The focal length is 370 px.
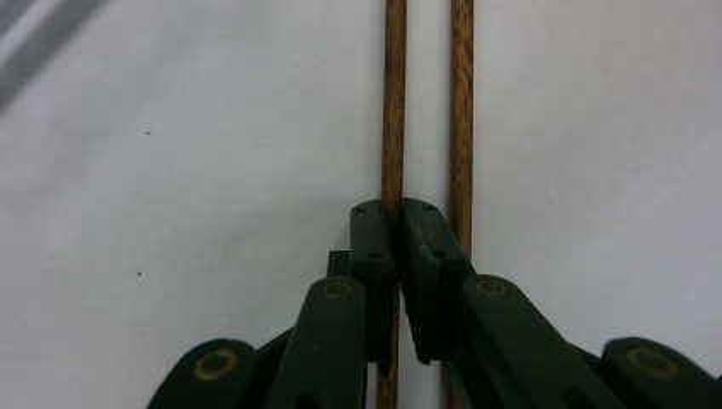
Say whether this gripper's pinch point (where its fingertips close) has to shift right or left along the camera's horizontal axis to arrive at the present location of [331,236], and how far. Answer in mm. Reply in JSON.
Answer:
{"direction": "left", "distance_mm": 18}

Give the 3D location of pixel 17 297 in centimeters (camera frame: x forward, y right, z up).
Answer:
(10.6, -9.9, -2.7)

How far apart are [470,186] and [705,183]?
0.077m

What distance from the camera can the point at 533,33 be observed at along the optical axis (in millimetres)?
107

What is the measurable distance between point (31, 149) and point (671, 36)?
187 mm

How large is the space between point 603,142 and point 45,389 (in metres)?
0.185

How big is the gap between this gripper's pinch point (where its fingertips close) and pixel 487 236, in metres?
0.030

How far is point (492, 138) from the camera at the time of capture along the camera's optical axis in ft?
0.360

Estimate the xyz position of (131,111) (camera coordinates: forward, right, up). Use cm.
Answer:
(10.2, -6.4, 2.6)

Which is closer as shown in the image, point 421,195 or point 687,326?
point 421,195

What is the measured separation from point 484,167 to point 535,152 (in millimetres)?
16

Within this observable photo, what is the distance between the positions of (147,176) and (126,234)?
18 millimetres

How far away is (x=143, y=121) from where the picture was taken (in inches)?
4.04

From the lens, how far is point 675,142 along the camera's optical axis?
0.114m

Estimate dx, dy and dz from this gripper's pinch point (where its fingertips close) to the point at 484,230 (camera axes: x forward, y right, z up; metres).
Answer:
(0.000, 0.028, -0.001)

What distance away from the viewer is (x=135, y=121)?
0.102 m

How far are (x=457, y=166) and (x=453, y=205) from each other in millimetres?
12

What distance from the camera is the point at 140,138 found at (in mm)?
103

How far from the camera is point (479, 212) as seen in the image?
113 millimetres

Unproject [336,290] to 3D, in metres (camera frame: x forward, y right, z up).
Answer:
(0.066, -0.004, -0.015)

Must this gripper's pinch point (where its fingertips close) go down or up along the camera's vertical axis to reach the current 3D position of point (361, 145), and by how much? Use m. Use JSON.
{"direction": "up", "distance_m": 0.025}

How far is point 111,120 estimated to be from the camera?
0.334 feet

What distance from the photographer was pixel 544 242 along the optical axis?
115mm
